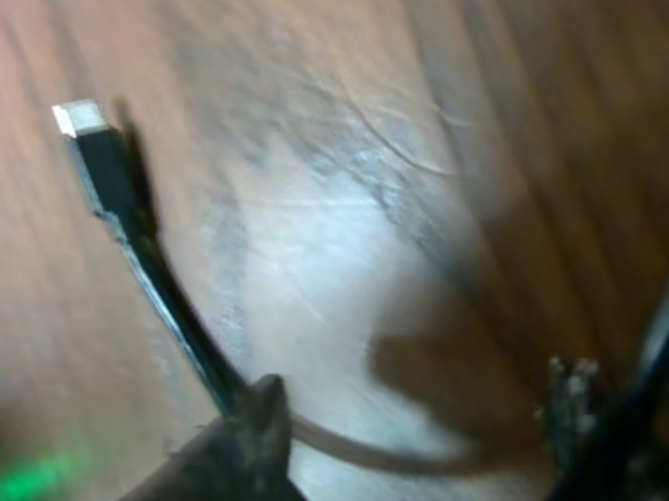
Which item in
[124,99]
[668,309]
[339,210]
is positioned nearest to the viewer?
[668,309]

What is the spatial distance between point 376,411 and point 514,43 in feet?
0.234

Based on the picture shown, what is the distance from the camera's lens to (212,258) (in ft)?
0.413

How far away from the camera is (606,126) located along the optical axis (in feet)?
0.278

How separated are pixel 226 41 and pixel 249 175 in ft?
0.091

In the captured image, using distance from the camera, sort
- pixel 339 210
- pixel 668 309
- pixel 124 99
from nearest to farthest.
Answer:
pixel 668 309 < pixel 339 210 < pixel 124 99

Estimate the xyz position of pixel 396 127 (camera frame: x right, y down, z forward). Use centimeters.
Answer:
(1.1, -2.2, 10.2)

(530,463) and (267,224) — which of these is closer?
(530,463)

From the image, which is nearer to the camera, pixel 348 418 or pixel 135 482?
pixel 348 418

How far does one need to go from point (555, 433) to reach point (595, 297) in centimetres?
2.3

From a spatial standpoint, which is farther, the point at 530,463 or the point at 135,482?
the point at 135,482

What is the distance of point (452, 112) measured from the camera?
9.7 centimetres

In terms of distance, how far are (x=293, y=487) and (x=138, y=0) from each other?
109 mm

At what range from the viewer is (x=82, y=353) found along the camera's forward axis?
0.486 feet

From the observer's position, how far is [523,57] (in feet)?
0.295

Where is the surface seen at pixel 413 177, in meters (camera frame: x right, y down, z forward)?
(0.014, -0.013, 0.101)

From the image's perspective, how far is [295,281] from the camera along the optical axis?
0.381ft

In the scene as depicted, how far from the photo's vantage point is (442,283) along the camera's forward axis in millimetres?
101

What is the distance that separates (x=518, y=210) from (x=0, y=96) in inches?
5.20

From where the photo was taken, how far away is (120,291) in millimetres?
140

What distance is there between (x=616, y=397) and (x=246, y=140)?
8.4 cm

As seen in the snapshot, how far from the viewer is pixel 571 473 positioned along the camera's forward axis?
7.9cm

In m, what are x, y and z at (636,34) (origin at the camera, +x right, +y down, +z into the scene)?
(0.046, -0.033, 0.081)
